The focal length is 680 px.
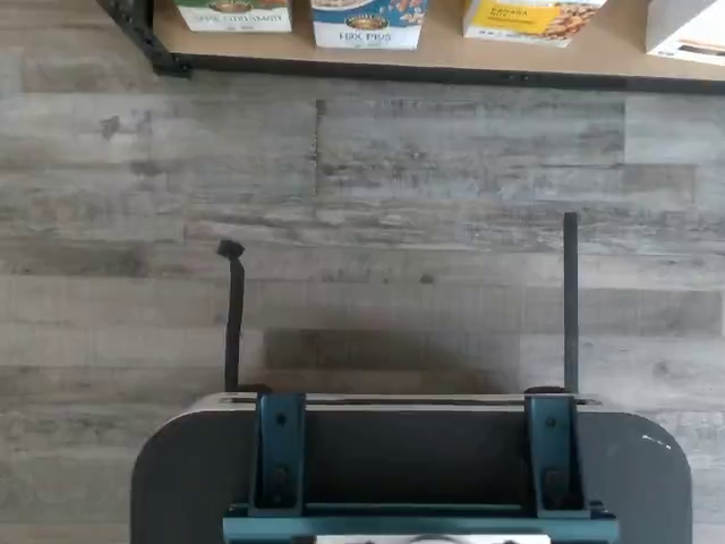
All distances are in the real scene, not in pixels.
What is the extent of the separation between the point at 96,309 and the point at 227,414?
0.417 meters

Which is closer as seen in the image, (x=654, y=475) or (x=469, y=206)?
(x=654, y=475)

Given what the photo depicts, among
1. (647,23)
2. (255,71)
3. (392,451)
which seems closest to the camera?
(392,451)

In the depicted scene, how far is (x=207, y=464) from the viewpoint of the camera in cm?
61.9

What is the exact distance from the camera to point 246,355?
947 mm

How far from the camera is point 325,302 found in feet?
3.097

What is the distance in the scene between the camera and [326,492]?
620 millimetres

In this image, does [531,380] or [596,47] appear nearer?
[596,47]

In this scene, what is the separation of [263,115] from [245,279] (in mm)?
227

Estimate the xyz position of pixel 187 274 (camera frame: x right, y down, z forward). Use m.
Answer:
(-0.255, -0.013, 0.943)

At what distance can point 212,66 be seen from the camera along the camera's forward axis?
0.913 meters

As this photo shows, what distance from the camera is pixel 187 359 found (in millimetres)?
947

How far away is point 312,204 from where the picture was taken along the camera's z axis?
0.940 metres

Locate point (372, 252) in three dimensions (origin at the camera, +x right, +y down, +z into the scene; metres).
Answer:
(0.000, -0.045, 0.942)

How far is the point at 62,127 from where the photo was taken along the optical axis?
0.939 metres

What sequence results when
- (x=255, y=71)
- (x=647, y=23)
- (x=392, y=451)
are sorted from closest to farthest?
1. (x=392, y=451)
2. (x=647, y=23)
3. (x=255, y=71)

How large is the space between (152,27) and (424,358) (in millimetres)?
553

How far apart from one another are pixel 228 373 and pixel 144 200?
0.264 m

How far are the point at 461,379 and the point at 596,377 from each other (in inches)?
7.34

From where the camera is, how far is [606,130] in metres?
0.948

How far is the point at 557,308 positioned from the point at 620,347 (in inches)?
4.00

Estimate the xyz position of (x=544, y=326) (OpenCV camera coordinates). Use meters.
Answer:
(0.239, 0.059, 0.947)

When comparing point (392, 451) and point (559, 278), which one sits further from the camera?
point (559, 278)
